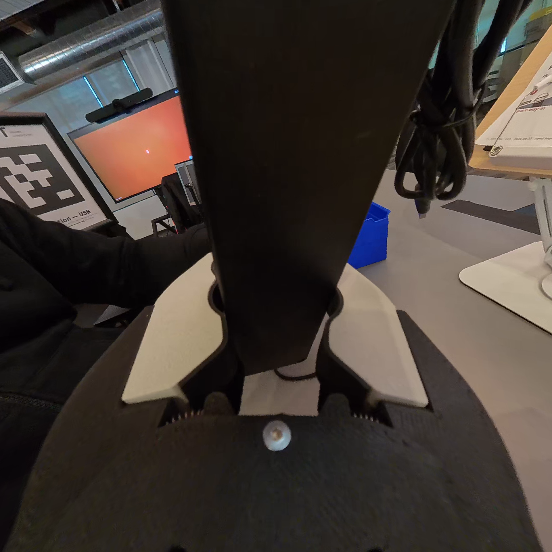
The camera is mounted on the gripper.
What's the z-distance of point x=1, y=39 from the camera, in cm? Approx. 304.1 cm.
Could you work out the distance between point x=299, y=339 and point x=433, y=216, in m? Approx. 0.589 m.
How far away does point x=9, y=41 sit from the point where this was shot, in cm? Approx. 309.4 cm.
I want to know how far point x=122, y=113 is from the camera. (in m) Approx. 3.039 m.
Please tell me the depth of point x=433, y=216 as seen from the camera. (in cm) Approx. 54.9 cm.
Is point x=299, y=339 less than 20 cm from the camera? Yes.
